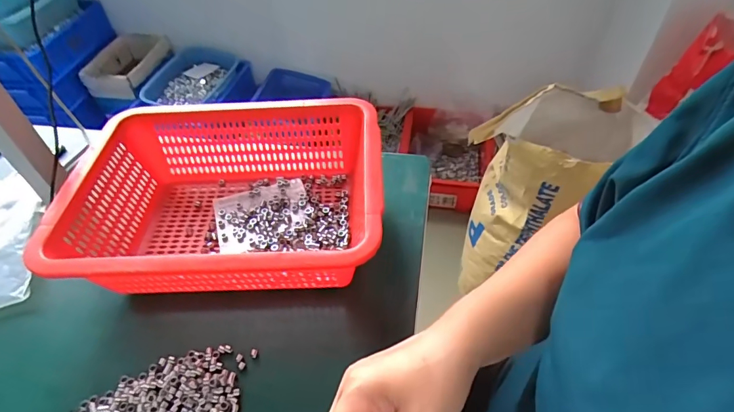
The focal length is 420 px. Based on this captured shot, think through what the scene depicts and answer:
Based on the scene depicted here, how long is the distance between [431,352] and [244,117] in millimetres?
355

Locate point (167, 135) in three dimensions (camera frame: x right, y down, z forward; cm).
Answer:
(-24.4, -8.6, 51.7)

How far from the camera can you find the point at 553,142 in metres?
1.16

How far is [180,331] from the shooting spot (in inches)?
15.96

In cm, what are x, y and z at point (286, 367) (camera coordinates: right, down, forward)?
(-7.3, 14.6, 38.5)

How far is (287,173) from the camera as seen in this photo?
0.54 metres

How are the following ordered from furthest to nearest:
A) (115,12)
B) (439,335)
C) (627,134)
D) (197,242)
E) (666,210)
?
1. (115,12)
2. (627,134)
3. (197,242)
4. (439,335)
5. (666,210)

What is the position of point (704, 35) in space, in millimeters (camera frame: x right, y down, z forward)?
(723, -365, 909)

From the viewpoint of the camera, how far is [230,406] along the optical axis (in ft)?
1.17

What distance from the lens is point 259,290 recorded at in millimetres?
425

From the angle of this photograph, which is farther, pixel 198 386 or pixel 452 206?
pixel 452 206

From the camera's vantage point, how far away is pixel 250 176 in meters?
0.54

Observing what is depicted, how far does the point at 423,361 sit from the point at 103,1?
2.19 m

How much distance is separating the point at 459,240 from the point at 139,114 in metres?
1.10

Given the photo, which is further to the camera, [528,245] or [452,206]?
[452,206]

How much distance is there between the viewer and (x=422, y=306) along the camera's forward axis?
125.1 cm

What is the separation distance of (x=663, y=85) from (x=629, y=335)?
108.3 cm

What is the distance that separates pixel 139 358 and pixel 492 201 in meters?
0.92

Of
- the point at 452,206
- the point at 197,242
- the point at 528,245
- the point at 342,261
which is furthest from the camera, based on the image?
the point at 452,206

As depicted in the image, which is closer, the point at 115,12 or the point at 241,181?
the point at 241,181

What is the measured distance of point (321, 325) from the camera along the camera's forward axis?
405mm

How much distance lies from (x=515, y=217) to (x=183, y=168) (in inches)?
29.35

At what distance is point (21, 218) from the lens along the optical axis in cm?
50.0
